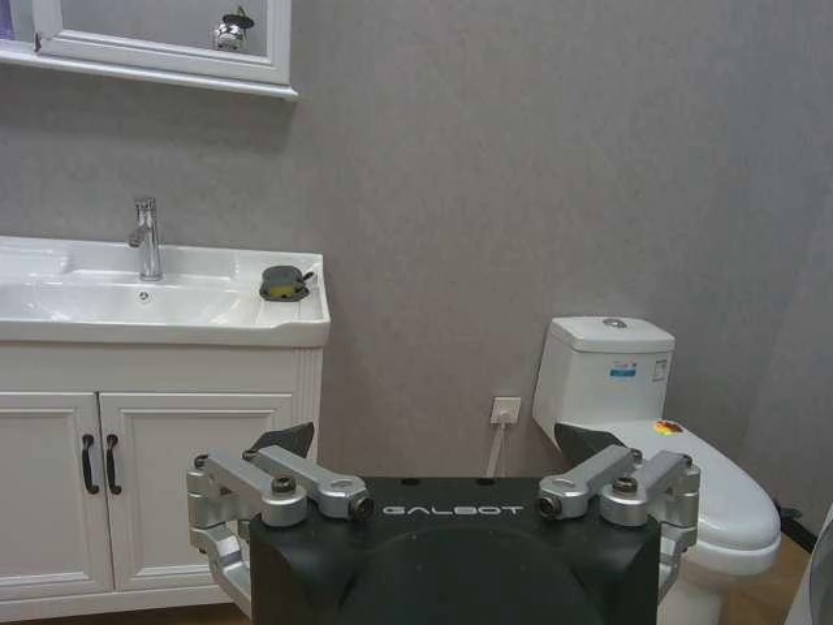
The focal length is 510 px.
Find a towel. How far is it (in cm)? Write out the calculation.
Pixel: (286, 281)
Endpoints: (260, 283), (306, 283)
Size in the image = 306 - 260 = 46 px
True size: about 10.4 cm
Distance from the camera = focal length * true size / size in the image = 510 * 10.4 / 46 = 115.3 cm
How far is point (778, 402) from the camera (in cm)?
181.1
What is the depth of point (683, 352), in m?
1.666
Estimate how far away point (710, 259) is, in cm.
157.5
